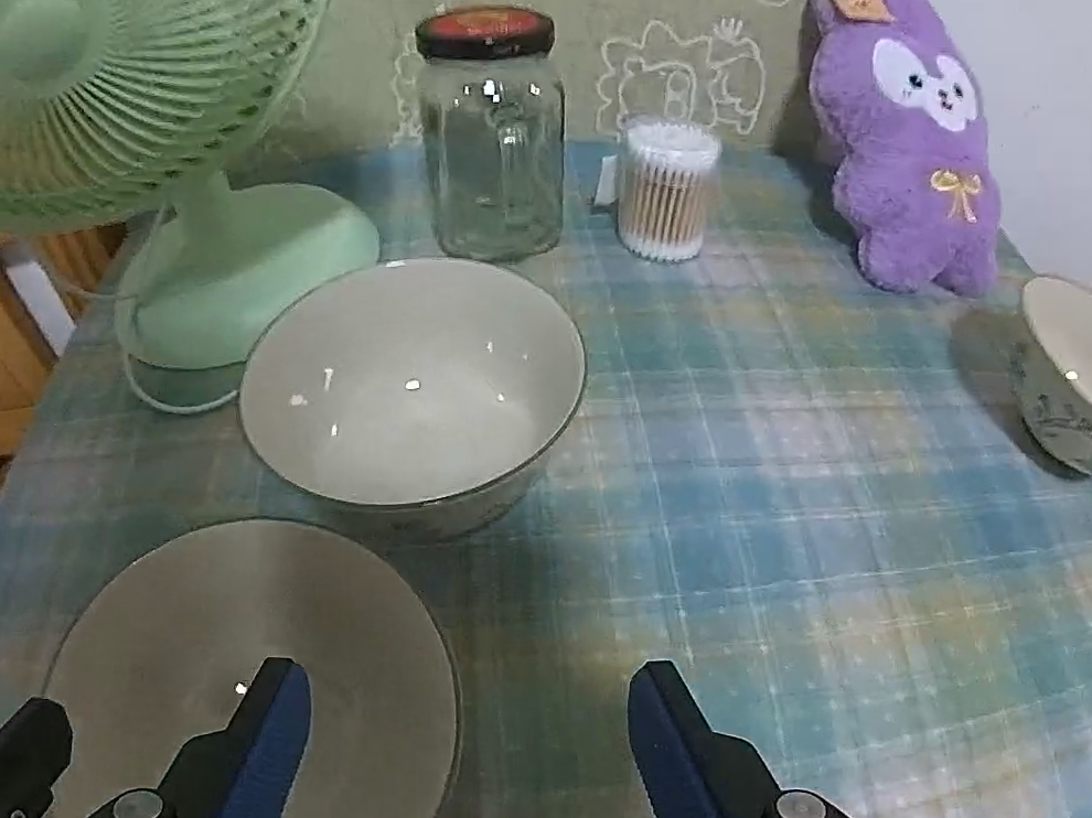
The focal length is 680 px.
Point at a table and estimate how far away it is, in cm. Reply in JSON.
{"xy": [802, 630], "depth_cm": 24.4}
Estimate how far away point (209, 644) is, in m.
0.206
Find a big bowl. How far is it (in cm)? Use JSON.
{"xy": [411, 398], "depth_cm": 28.5}
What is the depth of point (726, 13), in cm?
35.2
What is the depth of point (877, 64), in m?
0.299
